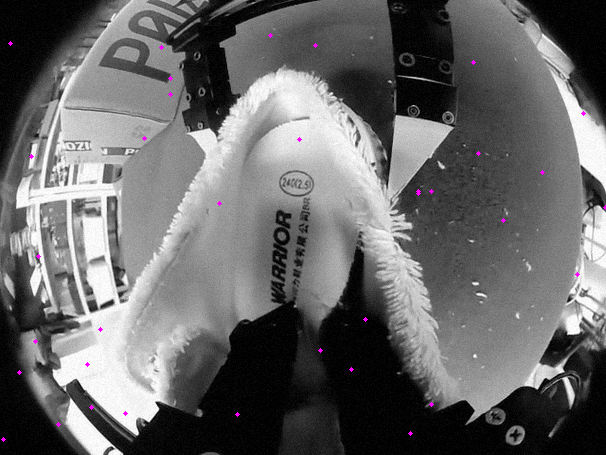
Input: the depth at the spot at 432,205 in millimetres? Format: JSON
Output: {"estimate_mm": 83}
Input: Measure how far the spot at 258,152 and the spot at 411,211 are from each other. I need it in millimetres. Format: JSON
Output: {"estimate_mm": 81}
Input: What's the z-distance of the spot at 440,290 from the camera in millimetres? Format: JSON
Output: {"estimate_mm": 85}
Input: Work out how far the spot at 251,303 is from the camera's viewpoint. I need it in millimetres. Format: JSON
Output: {"estimate_mm": 106}
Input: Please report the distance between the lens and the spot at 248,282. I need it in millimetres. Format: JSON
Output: {"estimate_mm": 105}
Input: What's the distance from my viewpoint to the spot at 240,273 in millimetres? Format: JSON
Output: {"estimate_mm": 104}
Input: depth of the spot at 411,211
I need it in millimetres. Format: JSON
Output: {"estimate_mm": 88}
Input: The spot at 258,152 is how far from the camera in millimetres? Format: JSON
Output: {"estimate_mm": 94}
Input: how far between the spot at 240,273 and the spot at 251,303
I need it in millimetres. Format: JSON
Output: {"estimate_mm": 18}
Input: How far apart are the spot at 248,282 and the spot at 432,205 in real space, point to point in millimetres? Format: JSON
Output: {"estimate_mm": 104}
